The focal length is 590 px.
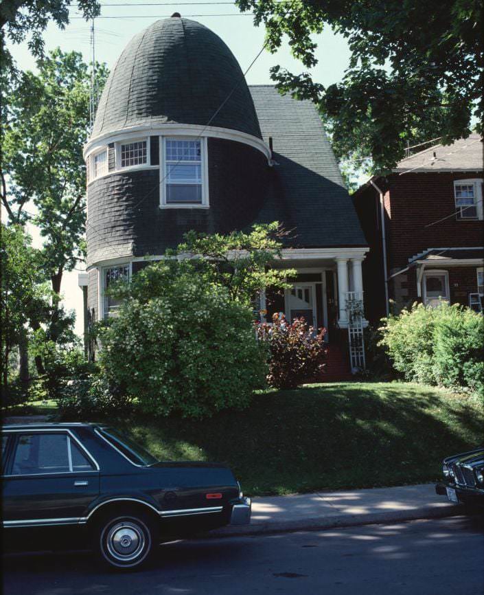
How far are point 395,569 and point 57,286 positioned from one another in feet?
88.0

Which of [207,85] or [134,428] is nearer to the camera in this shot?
[134,428]

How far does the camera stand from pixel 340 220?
19.8 m

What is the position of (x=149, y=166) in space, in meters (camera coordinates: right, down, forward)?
(-2.86, -4.03, 18.23)

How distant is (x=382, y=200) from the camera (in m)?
22.4

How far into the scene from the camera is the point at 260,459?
35.1 feet

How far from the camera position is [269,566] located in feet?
20.5

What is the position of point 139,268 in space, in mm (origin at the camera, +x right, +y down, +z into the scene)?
(-3162, -875, 18172)

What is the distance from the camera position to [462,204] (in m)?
22.0

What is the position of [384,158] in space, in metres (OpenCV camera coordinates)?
(3.29, -3.22, 13.70)

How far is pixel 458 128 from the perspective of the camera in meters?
13.3

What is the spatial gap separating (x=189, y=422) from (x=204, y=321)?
198 cm

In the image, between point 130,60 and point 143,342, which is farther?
point 130,60

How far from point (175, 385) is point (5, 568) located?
5200 millimetres

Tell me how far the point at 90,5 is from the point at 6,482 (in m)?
9.98

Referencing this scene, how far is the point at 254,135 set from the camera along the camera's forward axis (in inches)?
789

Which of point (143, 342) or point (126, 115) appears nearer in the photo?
point (143, 342)

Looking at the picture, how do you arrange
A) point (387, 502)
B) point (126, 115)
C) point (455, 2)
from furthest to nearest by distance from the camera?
point (126, 115) > point (455, 2) > point (387, 502)

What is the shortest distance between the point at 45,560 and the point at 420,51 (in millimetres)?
11797

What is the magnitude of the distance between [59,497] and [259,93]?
22.0 metres

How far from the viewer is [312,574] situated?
595 cm

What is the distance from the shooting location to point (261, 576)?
19.4 feet

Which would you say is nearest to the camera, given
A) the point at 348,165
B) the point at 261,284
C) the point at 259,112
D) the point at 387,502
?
the point at 387,502
